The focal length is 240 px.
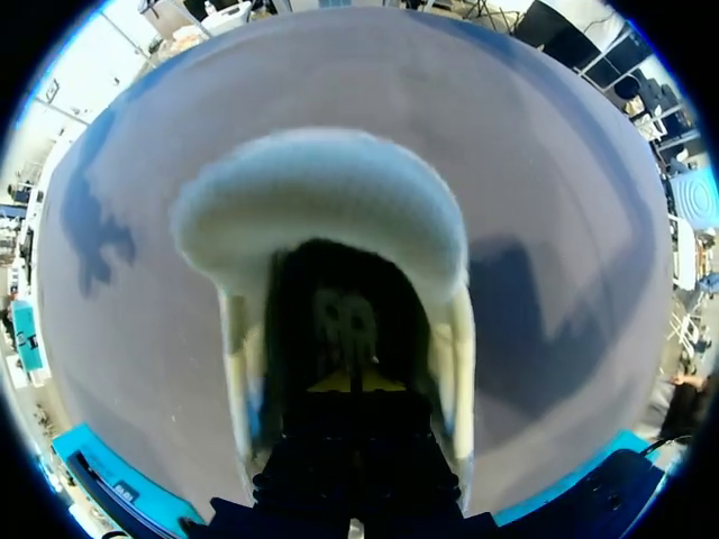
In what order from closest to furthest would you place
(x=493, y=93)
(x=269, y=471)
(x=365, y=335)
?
(x=269, y=471) → (x=365, y=335) → (x=493, y=93)

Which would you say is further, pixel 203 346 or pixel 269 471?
pixel 203 346

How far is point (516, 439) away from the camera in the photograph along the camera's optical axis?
142 millimetres

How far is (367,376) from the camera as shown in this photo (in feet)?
0.294

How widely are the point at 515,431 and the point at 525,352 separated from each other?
0.270 feet

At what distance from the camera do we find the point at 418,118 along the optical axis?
0.140 m

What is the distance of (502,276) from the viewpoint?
0.461 ft

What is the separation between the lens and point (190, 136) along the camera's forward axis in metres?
0.141

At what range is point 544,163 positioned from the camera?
14.0 centimetres

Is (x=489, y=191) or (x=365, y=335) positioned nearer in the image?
(x=365, y=335)

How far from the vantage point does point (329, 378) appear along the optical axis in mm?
89

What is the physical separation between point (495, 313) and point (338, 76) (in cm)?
21.4

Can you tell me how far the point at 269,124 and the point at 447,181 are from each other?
13.4cm

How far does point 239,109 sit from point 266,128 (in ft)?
0.132

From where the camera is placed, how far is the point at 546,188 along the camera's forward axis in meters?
0.140

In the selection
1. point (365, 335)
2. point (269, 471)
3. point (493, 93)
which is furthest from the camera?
point (493, 93)

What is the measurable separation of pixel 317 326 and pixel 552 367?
0.645ft

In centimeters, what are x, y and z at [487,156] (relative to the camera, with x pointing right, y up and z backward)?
(9.5, 8.7, -14.0)

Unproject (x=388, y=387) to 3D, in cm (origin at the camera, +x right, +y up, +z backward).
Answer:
(1.1, -4.1, -7.9)

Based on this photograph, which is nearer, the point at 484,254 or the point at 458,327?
the point at 458,327

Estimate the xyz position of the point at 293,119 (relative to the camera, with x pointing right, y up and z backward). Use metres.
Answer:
(-0.046, 0.112, -0.141)

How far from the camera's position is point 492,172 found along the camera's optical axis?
0.460 feet

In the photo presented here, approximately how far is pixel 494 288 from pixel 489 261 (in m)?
0.019
